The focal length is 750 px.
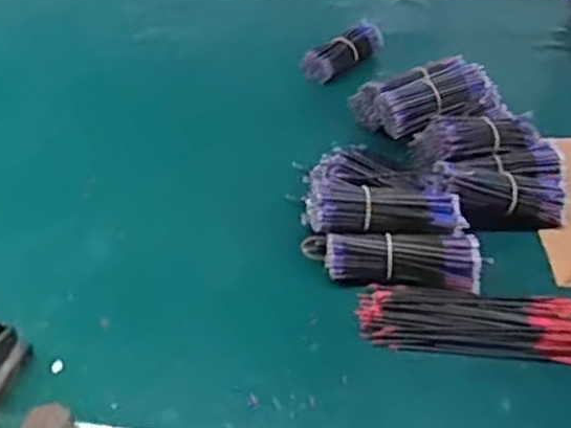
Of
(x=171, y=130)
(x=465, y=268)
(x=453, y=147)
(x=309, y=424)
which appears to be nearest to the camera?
(x=309, y=424)

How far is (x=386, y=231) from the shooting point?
73.9 cm

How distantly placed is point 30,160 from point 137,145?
0.672ft

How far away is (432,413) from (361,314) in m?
0.109

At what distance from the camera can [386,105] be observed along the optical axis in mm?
875

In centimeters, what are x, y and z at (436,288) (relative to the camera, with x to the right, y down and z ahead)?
(14.5, 7.0, 72.6)

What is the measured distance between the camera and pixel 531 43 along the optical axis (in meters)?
1.172

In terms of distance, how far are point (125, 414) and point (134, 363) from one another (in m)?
0.061

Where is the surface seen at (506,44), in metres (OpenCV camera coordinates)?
(0.363, -0.278, 1.195)

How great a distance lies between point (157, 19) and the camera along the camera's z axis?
46.29 inches

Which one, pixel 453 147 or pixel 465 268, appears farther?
pixel 453 147

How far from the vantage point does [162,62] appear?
3.941 ft

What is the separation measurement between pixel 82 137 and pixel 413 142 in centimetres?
65.2

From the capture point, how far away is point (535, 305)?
724mm

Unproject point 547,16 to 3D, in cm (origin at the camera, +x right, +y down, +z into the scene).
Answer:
(42.0, -31.6, 115.8)

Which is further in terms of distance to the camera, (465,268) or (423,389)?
(465,268)

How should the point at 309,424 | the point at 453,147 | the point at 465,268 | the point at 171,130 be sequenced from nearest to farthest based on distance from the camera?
the point at 309,424 → the point at 465,268 → the point at 453,147 → the point at 171,130

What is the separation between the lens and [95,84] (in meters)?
1.263

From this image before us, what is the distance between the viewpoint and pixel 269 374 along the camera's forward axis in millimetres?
669

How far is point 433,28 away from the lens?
1.232m

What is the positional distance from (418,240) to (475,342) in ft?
0.361

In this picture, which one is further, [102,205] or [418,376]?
[102,205]

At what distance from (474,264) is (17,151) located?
90.2cm
